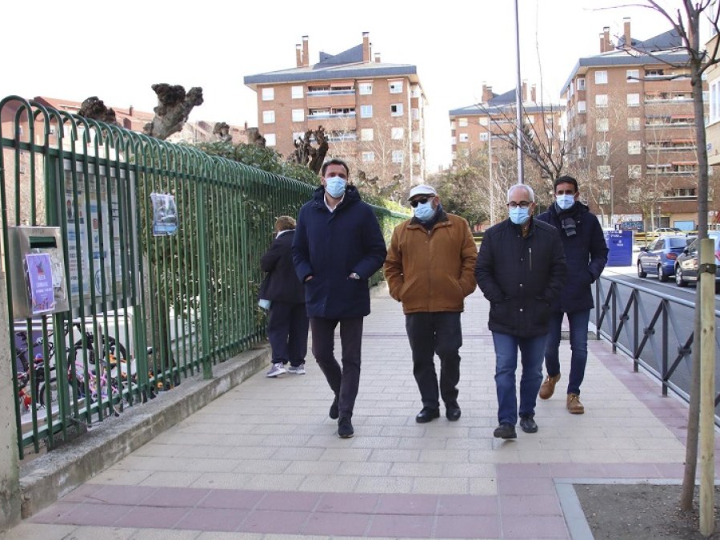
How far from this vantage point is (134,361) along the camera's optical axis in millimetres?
5715

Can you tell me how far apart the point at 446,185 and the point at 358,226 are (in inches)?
2183

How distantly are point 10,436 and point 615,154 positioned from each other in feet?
187

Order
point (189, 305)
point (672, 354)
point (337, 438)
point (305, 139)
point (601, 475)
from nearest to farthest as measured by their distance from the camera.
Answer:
point (601, 475) → point (337, 438) → point (189, 305) → point (672, 354) → point (305, 139)

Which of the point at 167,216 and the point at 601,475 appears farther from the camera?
the point at 167,216

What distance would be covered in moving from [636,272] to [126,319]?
25.2 m

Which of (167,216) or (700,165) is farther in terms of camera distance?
(167,216)

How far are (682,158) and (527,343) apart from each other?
65973mm

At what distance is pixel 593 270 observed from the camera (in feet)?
19.0

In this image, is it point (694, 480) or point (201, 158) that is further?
point (201, 158)

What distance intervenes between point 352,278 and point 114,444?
1.89m

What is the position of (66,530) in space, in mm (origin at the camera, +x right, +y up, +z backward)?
(-1478, -1313, -3710)

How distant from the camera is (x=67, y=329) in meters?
4.38

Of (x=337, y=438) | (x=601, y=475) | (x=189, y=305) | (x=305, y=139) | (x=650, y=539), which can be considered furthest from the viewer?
(x=305, y=139)

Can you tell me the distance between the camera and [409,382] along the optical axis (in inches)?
283

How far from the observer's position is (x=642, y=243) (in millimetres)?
53904

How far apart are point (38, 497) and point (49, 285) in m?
1.13

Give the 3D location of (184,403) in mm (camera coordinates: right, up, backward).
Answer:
(-1392, -1061, -5812)

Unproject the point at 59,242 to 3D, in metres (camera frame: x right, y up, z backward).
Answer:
(-1.69, 0.16, -4.16)

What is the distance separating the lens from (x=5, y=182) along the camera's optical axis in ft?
12.7

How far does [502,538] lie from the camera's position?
346cm

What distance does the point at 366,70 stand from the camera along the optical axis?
237 ft

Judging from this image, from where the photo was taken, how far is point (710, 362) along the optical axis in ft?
11.0
